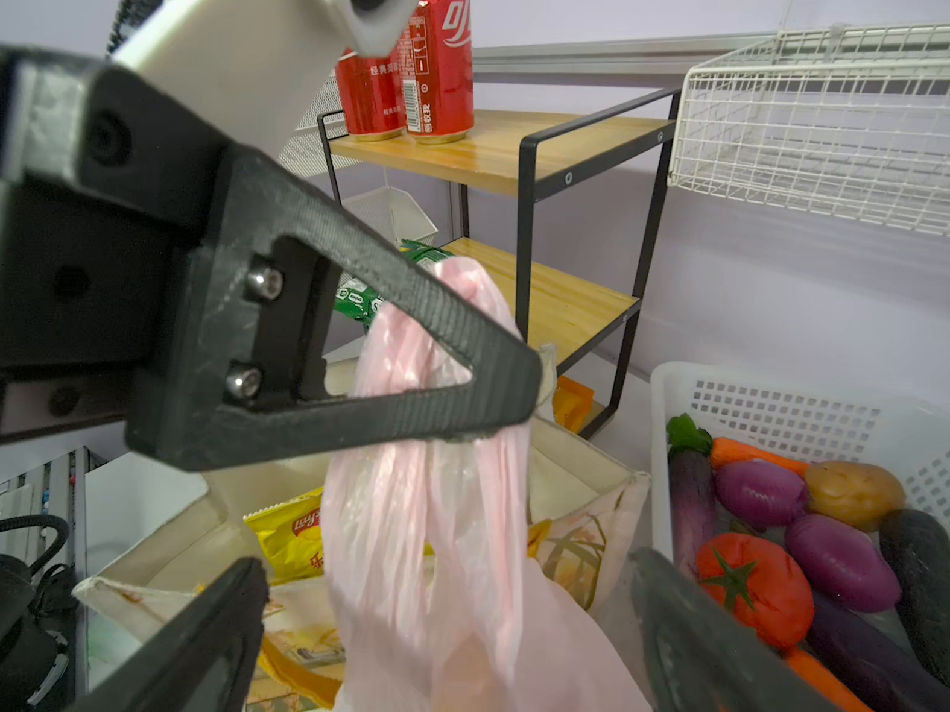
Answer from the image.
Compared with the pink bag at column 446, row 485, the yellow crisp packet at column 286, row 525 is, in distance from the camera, farther.
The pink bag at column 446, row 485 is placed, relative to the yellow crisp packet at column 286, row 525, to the right in this shot.
